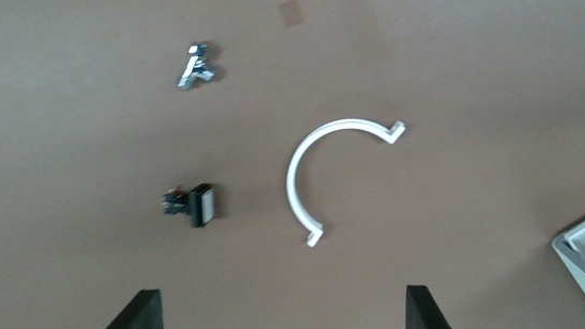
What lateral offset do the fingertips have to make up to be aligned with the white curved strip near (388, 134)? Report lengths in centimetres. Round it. Right by 10 cm
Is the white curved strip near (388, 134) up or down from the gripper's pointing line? Up
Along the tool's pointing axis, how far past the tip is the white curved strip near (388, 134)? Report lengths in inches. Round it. Around 14 in
